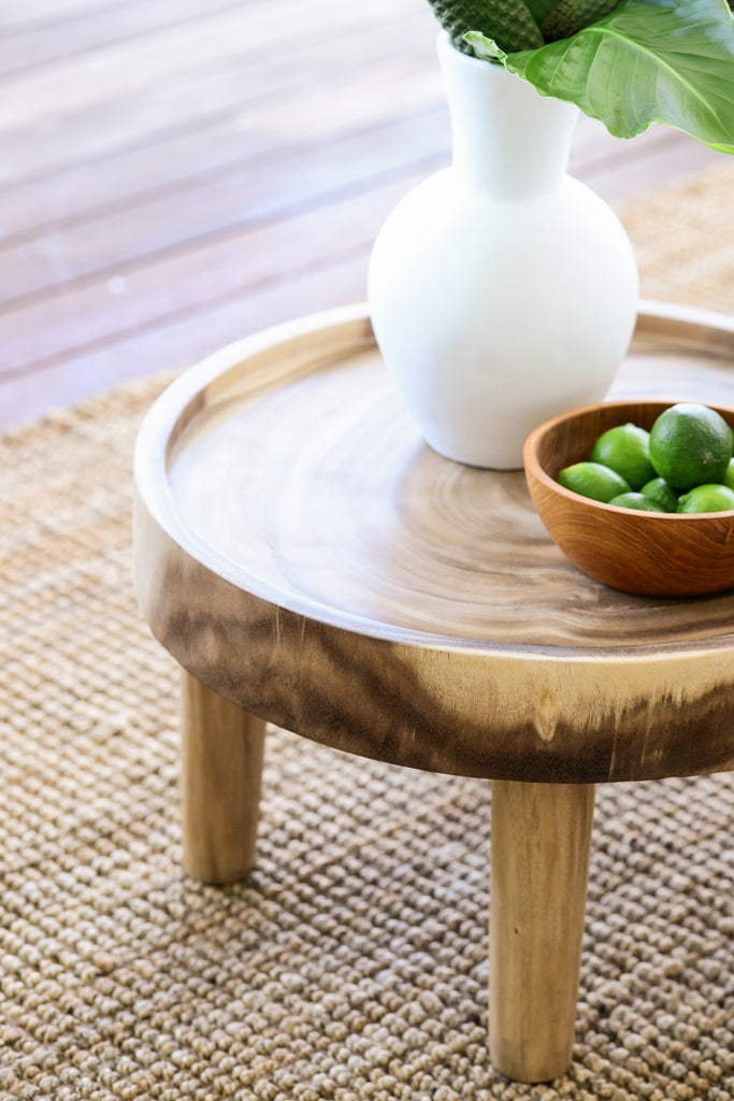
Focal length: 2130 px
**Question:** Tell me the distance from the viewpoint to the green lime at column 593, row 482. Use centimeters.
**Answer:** 148.3 centimeters

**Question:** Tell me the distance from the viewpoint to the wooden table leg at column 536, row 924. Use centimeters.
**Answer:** 149.1 centimeters

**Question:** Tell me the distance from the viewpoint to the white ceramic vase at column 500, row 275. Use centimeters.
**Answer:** 155.3 centimeters

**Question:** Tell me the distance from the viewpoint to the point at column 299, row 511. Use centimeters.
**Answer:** 157.2 centimeters

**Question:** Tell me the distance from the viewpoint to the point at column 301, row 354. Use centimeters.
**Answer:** 178.2 centimeters

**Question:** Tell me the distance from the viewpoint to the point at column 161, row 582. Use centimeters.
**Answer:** 148.3 centimeters

